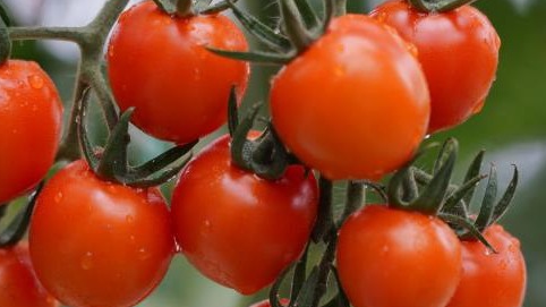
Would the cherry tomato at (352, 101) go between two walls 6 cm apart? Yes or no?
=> yes
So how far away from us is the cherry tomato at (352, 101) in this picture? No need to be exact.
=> ~34 cm
